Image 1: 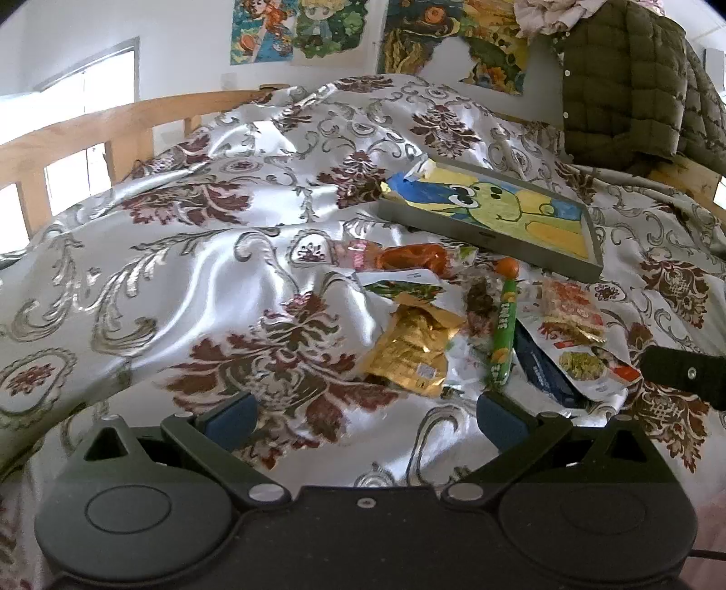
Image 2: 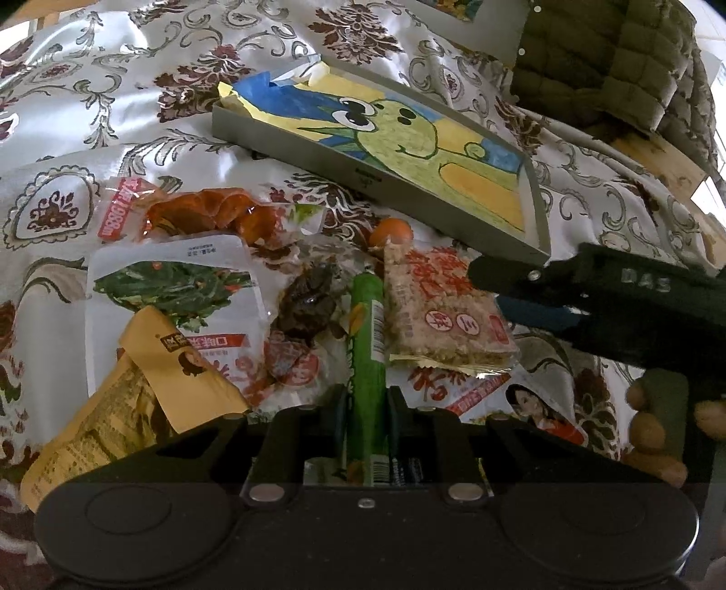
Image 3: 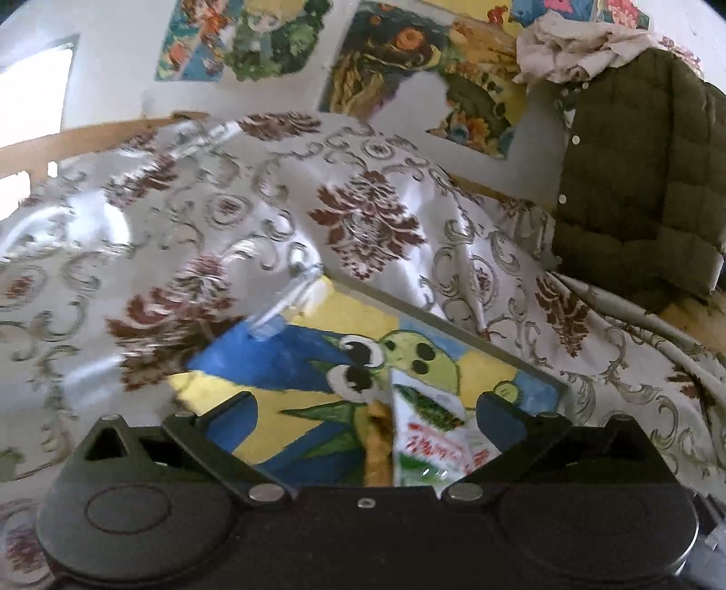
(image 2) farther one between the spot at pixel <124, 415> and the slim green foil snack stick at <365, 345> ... the slim green foil snack stick at <365, 345>
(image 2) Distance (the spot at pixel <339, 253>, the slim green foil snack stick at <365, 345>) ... 92 millimeters
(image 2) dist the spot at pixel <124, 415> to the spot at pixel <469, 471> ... 115 millimeters
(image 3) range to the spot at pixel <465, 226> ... 489 millimeters
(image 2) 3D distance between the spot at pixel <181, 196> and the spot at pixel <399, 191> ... 177 millimeters
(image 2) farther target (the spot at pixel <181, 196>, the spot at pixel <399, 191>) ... the spot at pixel <399, 191>
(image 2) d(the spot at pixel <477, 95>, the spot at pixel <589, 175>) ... 243 millimeters
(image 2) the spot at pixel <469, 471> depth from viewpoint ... 65 millimeters
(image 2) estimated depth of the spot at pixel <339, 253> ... 220 millimeters
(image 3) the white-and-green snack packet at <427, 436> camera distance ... 264 millimeters
